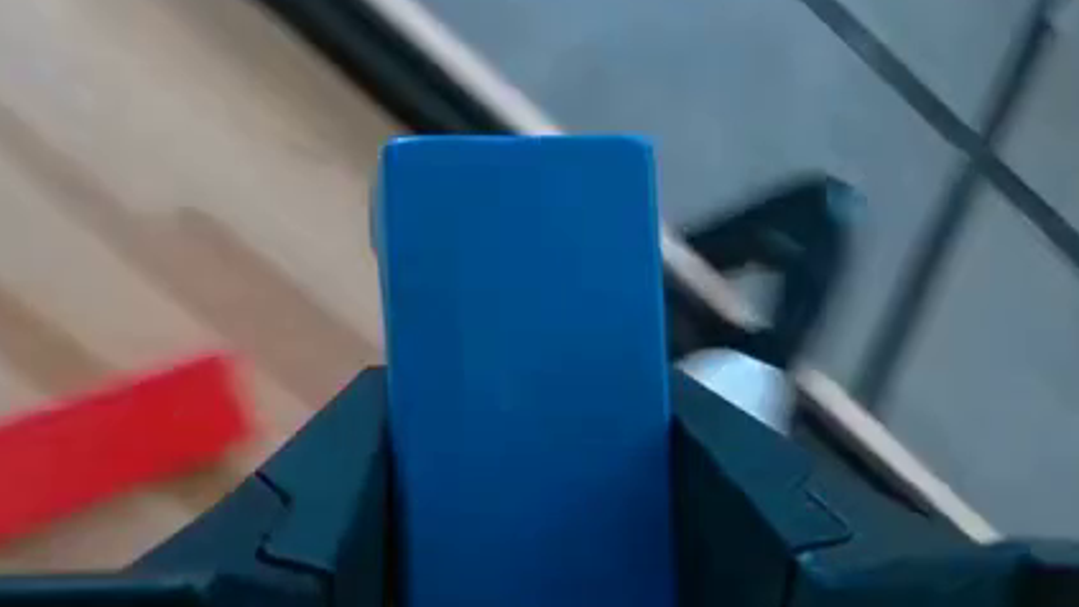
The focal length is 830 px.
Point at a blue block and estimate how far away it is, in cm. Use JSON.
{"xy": [511, 215], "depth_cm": 8.8}
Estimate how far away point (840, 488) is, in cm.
7.1
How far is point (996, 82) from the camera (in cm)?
183.5
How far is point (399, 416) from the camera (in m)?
0.084
